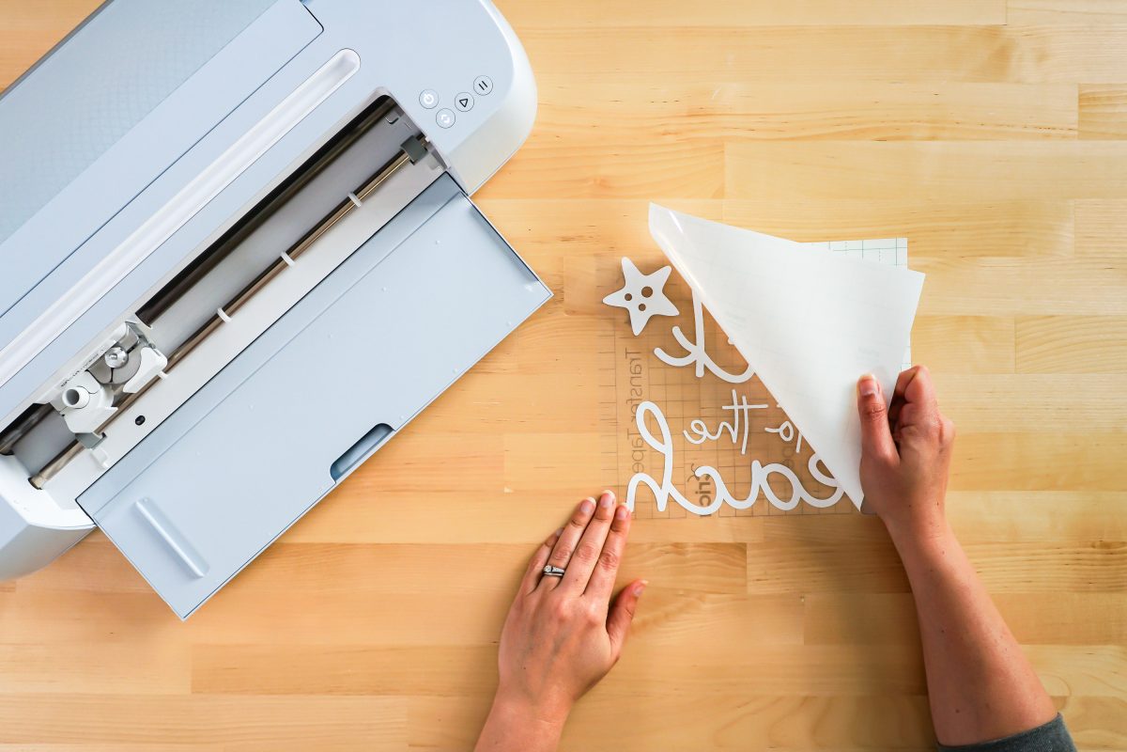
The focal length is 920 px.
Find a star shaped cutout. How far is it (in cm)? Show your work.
Location: (642, 295)
Edge pixels: (625, 256), (648, 321)
Span in the image = √((648 − 625)² + (321 − 256)²) = 69 px
Real span ≈ 5.9 cm
Distance from the camera = focal length × real span / span in the image = 920 × 5.9 / 69 = 78.7 cm
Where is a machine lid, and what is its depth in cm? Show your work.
Location: (316, 396)
Edge pixels: (130, 558), (495, 233)
Span in the image = √((495 − 130)² + (558 − 233)²) = 489 px
Real span ≈ 38.7 cm
Distance from the camera = focal length × real span / span in the image = 920 × 38.7 / 489 = 72.8 cm
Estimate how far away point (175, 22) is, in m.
0.585
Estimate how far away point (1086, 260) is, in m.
0.777
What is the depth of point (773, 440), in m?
0.780
